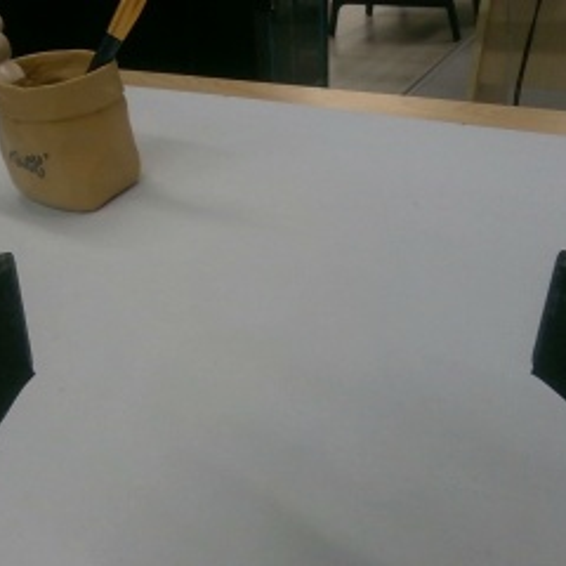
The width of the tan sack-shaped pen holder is 7.7 cm.
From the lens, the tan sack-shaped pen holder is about 27.8 cm away.
